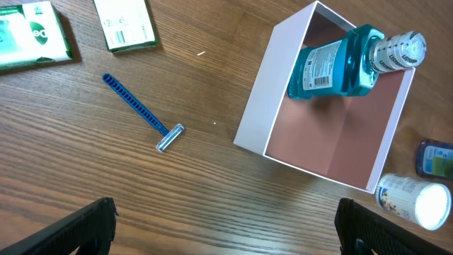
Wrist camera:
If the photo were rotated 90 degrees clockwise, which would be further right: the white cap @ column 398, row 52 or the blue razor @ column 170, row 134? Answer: the white cap
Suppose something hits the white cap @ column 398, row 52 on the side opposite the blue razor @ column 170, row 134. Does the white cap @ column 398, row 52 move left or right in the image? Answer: left
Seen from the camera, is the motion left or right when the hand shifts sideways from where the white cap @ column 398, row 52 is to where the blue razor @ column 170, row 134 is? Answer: left
